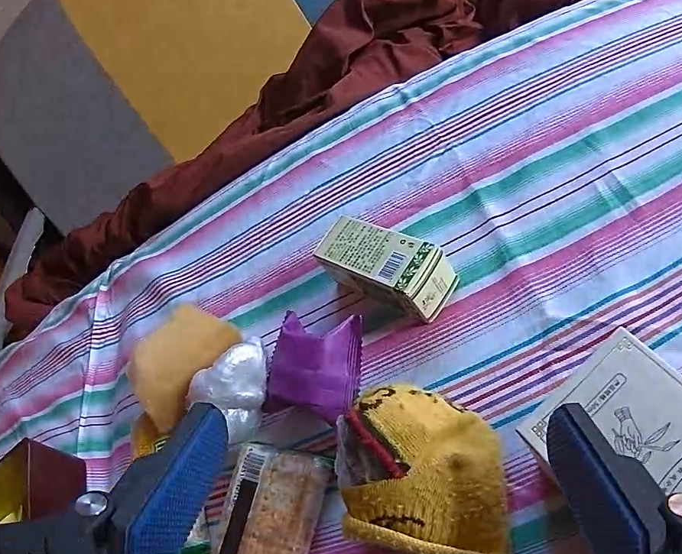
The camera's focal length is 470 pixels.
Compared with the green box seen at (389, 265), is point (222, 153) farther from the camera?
yes

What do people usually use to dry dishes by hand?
A tea towel

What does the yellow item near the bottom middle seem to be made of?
Knitted yarn

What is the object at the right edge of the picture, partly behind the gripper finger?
It is a pale box with a drawing of a hand and leaves on it.

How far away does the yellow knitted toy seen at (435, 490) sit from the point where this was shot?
about 15.3 cm

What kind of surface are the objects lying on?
A striped cloth

